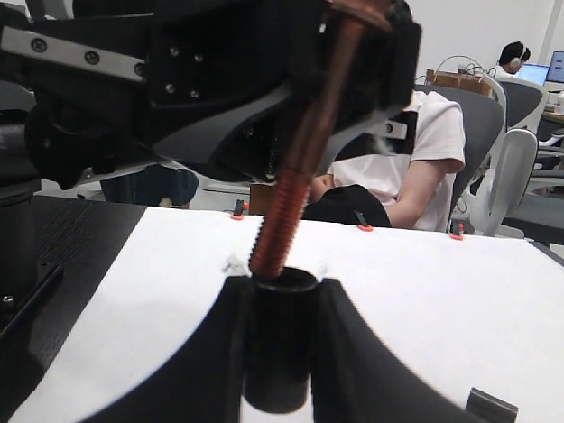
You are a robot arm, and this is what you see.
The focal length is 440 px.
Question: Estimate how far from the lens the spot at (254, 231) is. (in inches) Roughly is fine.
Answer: From the lens, the spot at (254, 231) is about 24 inches away.

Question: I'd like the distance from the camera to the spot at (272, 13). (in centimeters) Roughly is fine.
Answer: The distance from the camera to the spot at (272, 13) is 9 centimeters.

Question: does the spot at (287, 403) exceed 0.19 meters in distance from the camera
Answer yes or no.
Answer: No

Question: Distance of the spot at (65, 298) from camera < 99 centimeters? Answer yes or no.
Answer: Yes

